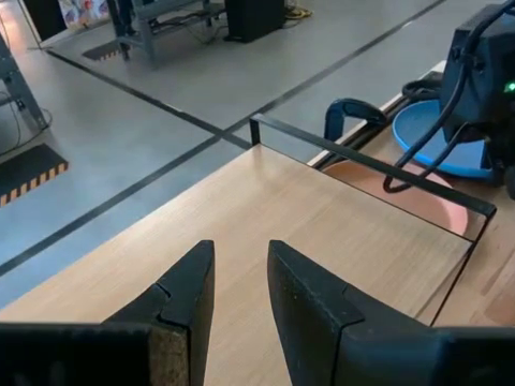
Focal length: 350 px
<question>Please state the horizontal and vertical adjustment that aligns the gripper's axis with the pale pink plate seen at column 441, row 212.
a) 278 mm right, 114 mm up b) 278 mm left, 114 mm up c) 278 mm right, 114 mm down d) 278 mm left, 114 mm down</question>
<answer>c</answer>
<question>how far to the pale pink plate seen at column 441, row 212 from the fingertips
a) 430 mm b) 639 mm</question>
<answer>a</answer>
